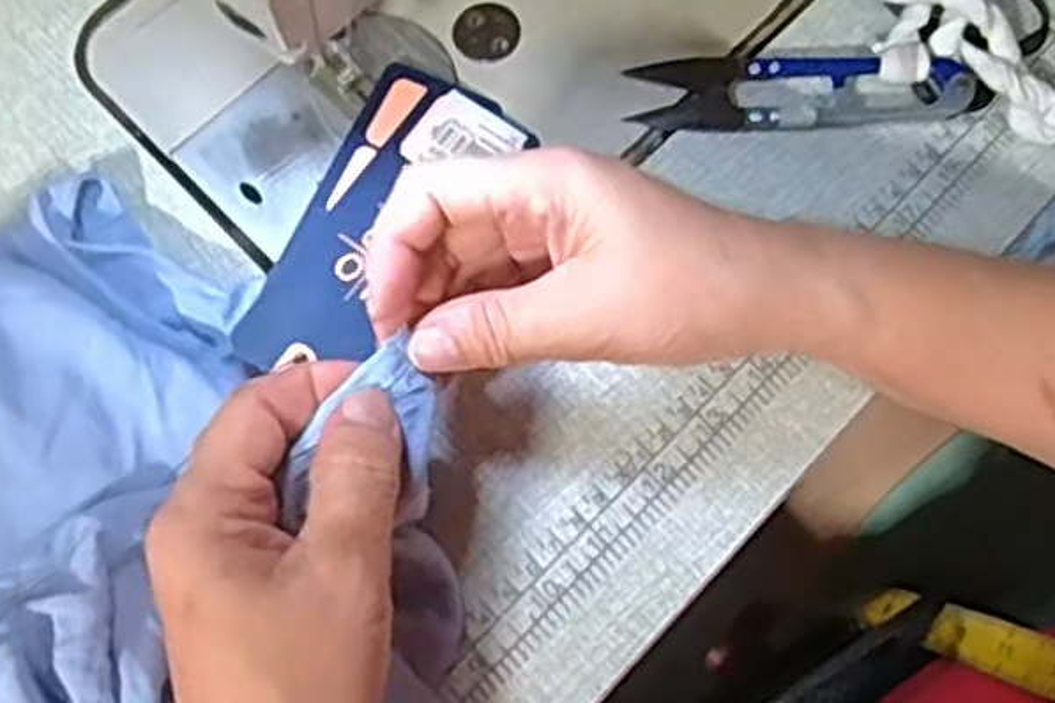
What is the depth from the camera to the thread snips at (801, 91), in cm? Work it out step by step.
Opposite edges: (625, 118), (975, 105)
Physical span parallel to the image plane ≈ 12.5 cm
Span in the image = √((975 − 625)² + (118 − 105)²) = 350 px
Focal length ≈ 1120 px
Depth = focal length × physical span / span in the image = 1120 × 12.5 / 350 = 40.0 cm
